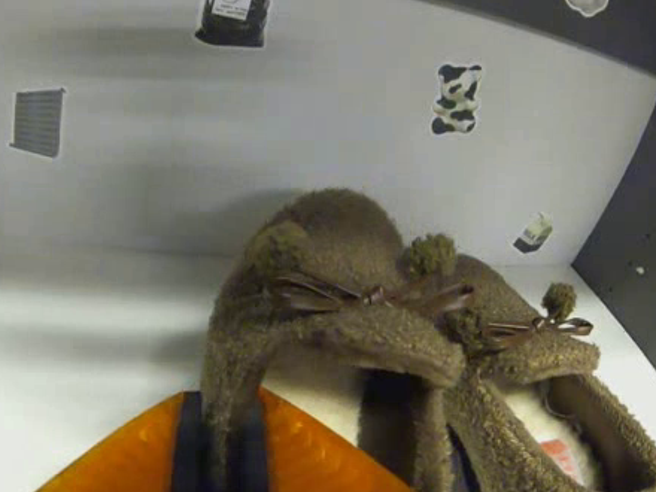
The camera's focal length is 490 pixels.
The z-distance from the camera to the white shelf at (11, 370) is 20.1 cm.
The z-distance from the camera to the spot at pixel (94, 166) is 25.8 cm.
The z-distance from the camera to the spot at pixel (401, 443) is 14.7 cm.
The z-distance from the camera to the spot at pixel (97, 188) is 26.9 cm.
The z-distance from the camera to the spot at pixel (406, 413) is 15.3 cm.
